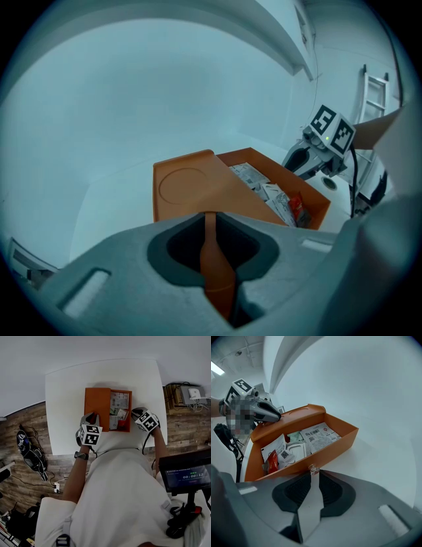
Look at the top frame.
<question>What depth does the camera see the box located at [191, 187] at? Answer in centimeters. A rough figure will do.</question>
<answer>15 cm</answer>
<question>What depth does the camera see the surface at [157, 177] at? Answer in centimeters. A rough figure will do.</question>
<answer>16 cm</answer>
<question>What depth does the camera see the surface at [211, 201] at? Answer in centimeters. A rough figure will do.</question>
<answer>13 cm</answer>
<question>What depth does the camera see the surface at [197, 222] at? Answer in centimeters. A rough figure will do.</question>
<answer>8 cm</answer>
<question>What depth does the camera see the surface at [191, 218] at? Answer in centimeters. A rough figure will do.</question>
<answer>8 cm</answer>
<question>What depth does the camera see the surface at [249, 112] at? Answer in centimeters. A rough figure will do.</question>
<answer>58 cm</answer>
